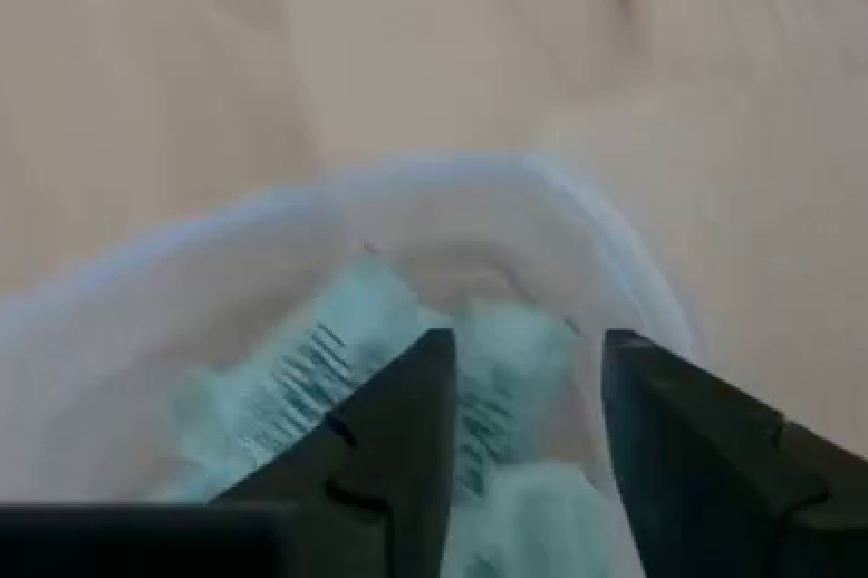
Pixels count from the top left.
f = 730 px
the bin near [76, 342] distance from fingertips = 0.105 m
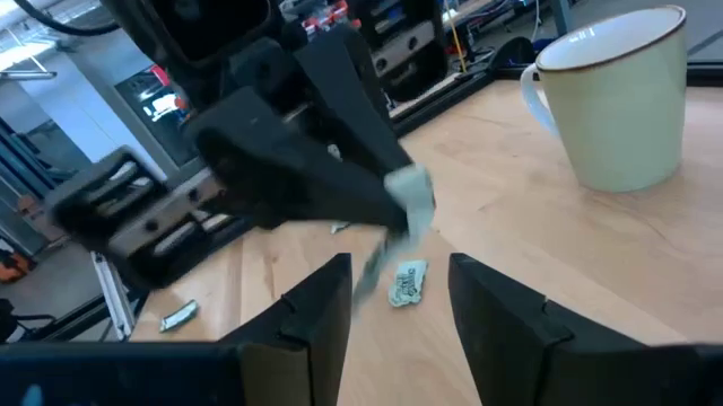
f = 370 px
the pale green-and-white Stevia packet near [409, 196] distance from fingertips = 0.022 m
